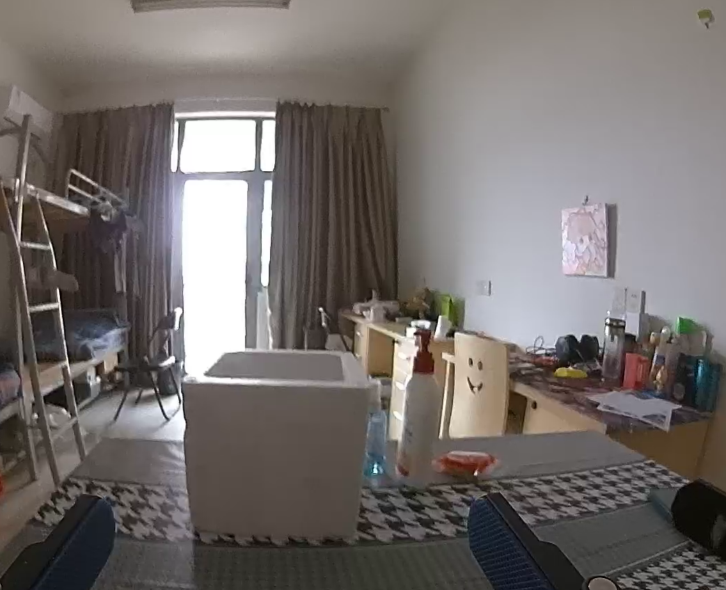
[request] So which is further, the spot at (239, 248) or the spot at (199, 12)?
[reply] The spot at (239, 248).
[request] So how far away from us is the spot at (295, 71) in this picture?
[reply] 3.80 metres.
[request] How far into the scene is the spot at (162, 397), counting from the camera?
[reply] 3.10 metres.
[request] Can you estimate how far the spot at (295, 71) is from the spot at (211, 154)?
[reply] 1.18 metres.
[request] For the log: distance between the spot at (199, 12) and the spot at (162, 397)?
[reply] 3.17 metres.
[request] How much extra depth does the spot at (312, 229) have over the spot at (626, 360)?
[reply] 2.73 metres.
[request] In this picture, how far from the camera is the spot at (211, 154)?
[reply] 3.88 metres.
